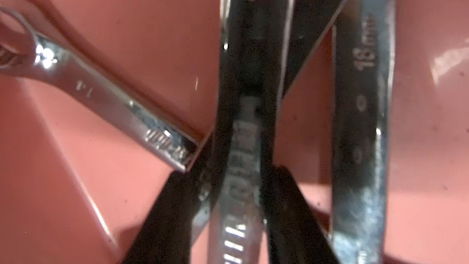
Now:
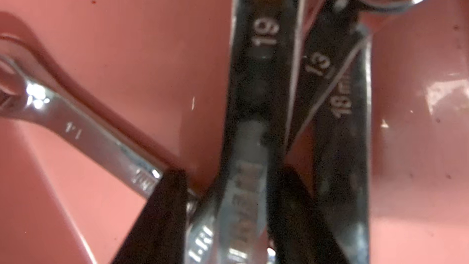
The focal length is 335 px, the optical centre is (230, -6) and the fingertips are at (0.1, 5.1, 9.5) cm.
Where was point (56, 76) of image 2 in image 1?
[65, 33]
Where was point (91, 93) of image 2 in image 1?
[101, 50]
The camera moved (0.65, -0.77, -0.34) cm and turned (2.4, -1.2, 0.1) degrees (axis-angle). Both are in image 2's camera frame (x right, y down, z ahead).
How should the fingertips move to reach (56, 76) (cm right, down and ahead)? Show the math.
Same point in image 1: (65, 33)
Lens distortion: small, but non-square pixels can throw off triangulation
Depth: about 9.8 cm
Right of the camera: about -5.1 cm
Down from the camera: about 2.2 cm
From the fingertips = (right, down, depth) - fingertips = (-5.1, 2.2, 9.8) - (0.1, 5.1, 9.5) = (-5.2, -2.9, 0.3) cm
If I closed now, would that point be between the fingertips? no
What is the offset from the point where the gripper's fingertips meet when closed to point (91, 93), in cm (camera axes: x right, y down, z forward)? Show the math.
Same point in image 1: (101, 50)
Lens distortion: small, but non-square pixels can throw off triangulation
Depth: about 9.8 cm
Right of the camera: about -4.1 cm
Down from the camera: about 2.7 cm
From the fingertips = (right, down, depth) - fingertips = (-4.1, 2.7, 9.8) - (0.1, 5.1, 9.5) = (-4.2, -2.4, 0.3) cm
If I closed now, would that point be between the fingertips? no
